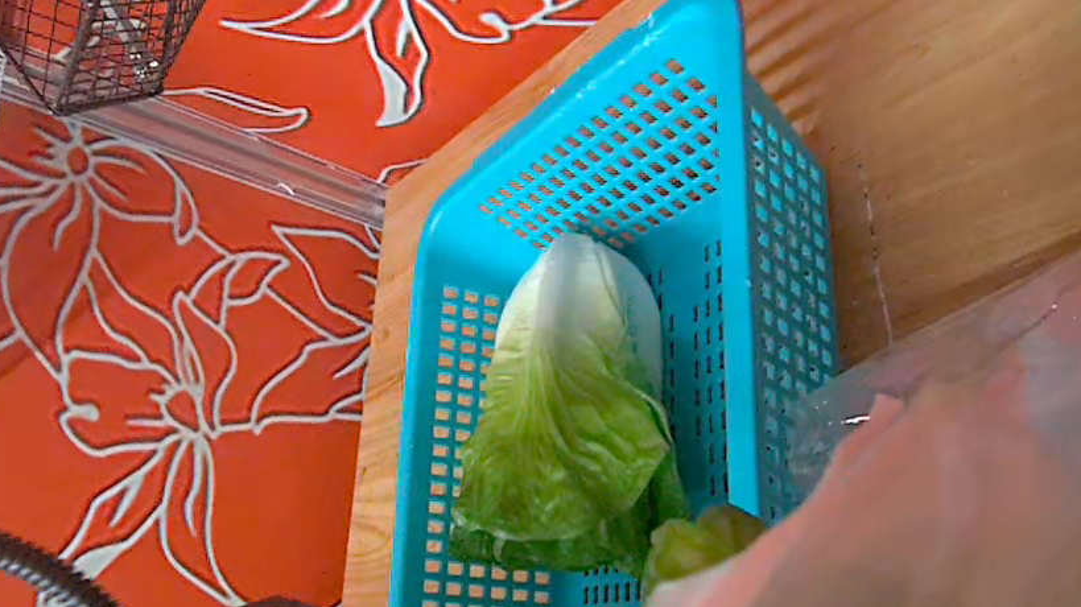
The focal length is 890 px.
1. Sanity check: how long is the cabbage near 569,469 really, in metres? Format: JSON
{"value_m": 0.165}
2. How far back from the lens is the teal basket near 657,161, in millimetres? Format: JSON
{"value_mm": 467}
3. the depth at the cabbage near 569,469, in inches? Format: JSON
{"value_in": 17.0}
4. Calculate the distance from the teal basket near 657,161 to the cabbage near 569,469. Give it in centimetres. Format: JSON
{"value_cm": 16.1}
